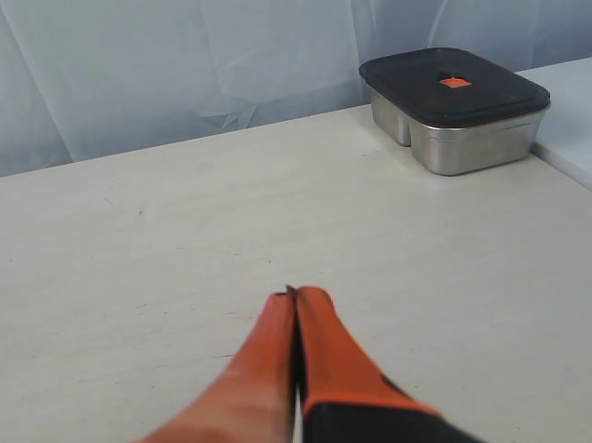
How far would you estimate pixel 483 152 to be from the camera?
476 mm

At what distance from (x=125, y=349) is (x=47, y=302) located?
105mm

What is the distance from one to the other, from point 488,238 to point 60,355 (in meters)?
0.361

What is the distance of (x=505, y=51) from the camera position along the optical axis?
2.301 feet

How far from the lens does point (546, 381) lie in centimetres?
29.3

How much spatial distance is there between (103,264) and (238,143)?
0.843 feet

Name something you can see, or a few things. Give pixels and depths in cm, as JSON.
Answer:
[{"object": "dark lid", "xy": [454, 105], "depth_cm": 46.6}]

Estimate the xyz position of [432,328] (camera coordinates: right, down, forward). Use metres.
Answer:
(0.097, 0.076, 0.335)

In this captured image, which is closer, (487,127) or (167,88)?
(487,127)

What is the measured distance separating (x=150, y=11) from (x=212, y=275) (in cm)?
40.0

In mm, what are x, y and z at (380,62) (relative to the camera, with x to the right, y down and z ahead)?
(113, -212, 607)

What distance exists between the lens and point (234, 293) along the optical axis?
0.386m

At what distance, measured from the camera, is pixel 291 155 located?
0.576 m

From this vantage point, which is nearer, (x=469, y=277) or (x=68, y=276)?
(x=469, y=277)

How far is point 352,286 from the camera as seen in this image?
37.7 cm

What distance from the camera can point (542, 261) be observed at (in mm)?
375

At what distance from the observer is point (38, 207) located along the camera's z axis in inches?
21.37
